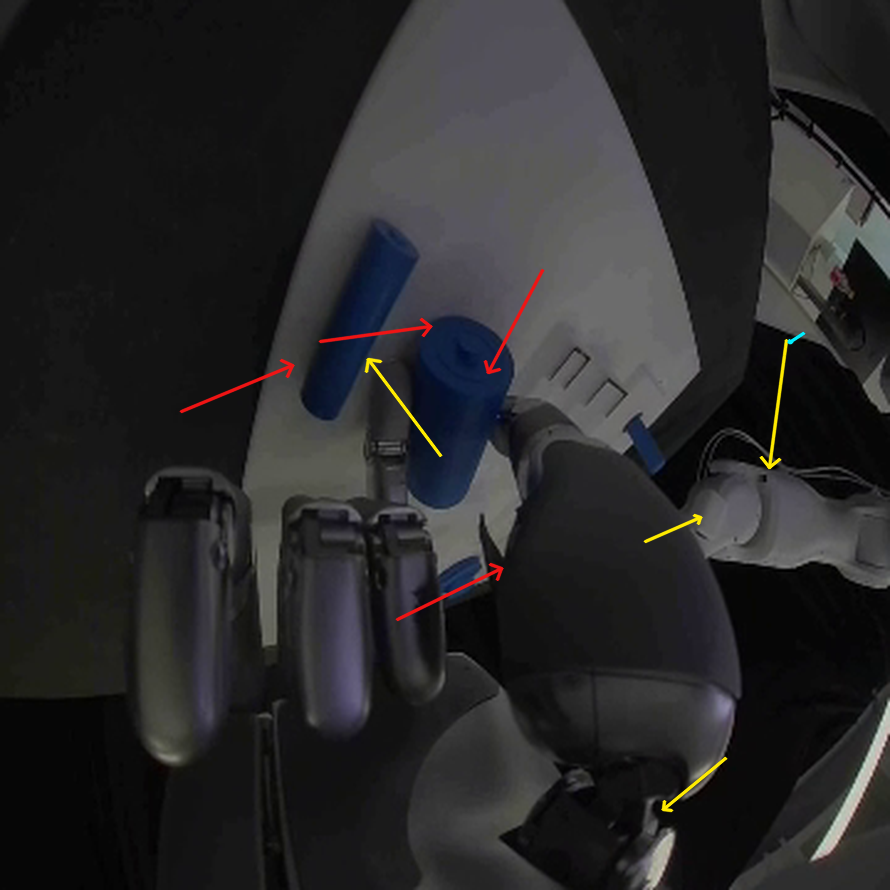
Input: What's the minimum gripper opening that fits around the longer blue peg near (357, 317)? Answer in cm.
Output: About 1.2 cm.
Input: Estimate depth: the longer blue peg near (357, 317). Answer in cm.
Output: About 8.1 cm.
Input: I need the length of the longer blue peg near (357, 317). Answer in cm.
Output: About 4.8 cm.
